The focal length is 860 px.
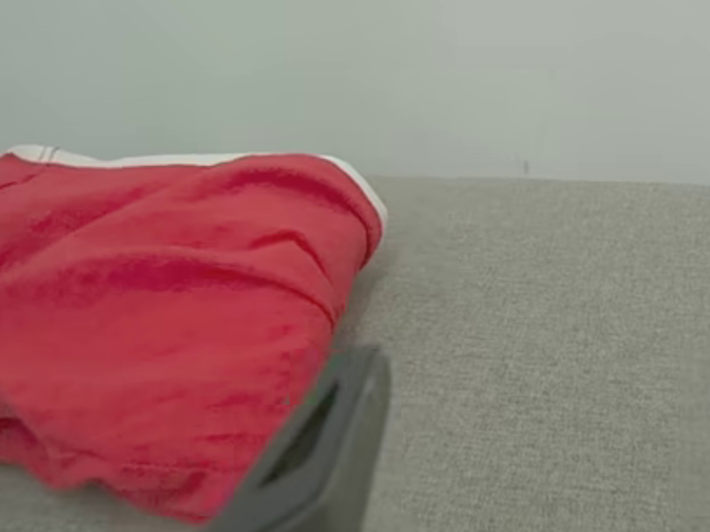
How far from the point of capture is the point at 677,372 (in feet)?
0.879

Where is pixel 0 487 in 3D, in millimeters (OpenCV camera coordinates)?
(-98, 63, 276)

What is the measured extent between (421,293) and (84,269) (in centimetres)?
11.4

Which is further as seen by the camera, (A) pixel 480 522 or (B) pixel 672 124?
(B) pixel 672 124

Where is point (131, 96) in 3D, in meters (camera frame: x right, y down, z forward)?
(-0.172, -0.135, 0.743)

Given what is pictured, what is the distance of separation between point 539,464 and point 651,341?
72 mm

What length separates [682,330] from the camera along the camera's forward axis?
0.288m

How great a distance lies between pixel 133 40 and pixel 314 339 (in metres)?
0.515

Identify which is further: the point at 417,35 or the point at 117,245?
the point at 417,35

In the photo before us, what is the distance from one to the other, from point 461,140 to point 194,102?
0.720 feet

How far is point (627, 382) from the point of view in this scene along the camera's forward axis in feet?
0.875

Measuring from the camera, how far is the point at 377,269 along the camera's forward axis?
1.150 ft

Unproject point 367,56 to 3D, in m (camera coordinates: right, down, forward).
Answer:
(0.010, -0.152, 0.643)

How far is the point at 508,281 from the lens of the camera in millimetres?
331

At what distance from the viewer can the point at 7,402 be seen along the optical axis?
256mm

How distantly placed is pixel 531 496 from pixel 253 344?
0.299 feet

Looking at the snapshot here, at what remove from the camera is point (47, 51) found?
75.2cm

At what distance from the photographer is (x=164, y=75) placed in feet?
2.366

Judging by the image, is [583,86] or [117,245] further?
[583,86]

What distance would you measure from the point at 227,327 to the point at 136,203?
7.2cm

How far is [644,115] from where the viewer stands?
0.575 metres
